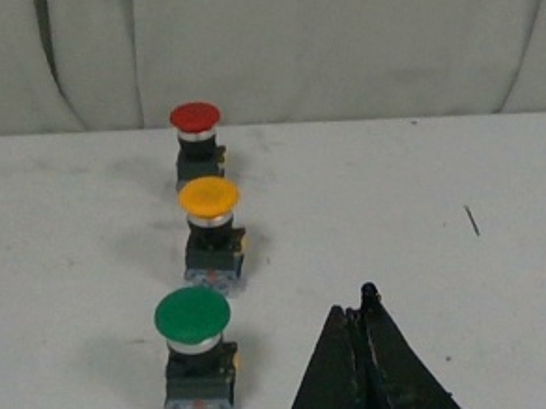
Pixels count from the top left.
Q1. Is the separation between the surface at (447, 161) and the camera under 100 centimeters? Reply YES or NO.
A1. YES.

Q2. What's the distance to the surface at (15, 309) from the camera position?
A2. About 49.6 centimeters.

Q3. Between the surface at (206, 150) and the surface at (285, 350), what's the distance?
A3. About 17.4 centimeters.

